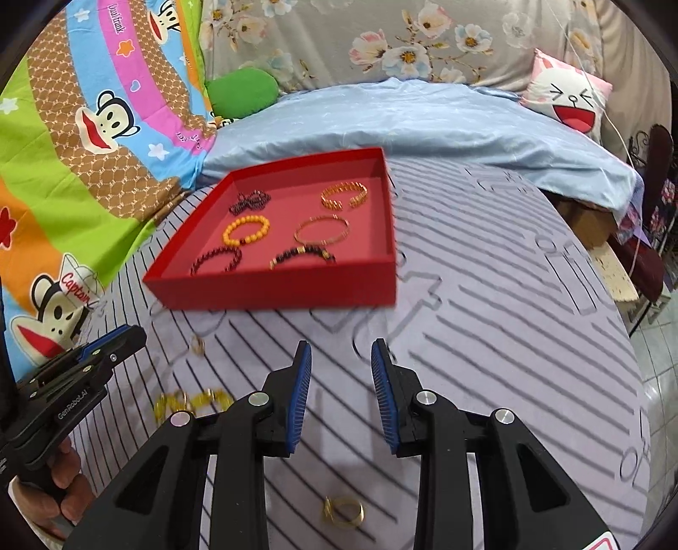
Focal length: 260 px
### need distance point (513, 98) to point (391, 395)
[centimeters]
128.7 cm

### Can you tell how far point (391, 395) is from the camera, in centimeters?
8.1 cm

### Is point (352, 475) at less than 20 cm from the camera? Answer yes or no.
yes

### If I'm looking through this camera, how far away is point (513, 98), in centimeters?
75.2 cm

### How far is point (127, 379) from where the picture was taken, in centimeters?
18.7 cm

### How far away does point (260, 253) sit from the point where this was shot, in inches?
11.1 in

